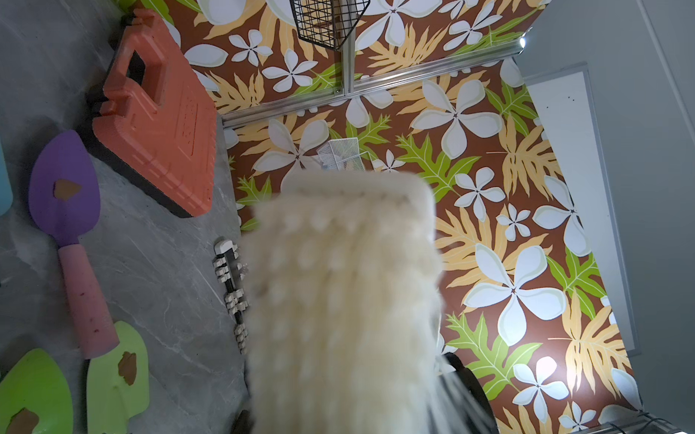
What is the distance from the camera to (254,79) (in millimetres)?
666

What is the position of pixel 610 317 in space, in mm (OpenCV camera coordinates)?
(713, 257, 694)

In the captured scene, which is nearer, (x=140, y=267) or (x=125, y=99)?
(x=125, y=99)

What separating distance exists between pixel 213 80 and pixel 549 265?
1.016 metres

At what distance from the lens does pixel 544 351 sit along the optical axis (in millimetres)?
683

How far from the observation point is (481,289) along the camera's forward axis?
0.707 meters

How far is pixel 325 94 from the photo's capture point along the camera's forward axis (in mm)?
780

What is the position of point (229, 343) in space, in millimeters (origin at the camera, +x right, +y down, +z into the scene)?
(-236, 237, 499)

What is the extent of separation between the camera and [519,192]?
74.5 cm

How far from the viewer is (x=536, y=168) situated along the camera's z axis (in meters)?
0.757

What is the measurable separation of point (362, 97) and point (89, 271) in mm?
756

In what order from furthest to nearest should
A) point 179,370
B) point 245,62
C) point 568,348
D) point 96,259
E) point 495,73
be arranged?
point 495,73 > point 568,348 > point 245,62 > point 179,370 > point 96,259

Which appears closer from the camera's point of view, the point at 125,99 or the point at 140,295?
the point at 125,99

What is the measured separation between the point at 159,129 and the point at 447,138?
0.721 meters

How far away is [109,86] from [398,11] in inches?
22.61

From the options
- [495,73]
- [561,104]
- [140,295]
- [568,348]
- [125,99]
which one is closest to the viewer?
[125,99]

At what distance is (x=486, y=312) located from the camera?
2.290ft

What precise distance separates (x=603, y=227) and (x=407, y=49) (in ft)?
2.946

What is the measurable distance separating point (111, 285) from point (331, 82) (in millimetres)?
695

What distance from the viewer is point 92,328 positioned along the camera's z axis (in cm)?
22.5

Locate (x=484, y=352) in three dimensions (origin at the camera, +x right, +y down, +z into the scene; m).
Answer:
(0.369, 0.342, 0.684)

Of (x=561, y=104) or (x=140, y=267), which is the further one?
(x=561, y=104)

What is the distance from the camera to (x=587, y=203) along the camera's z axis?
35.50 inches
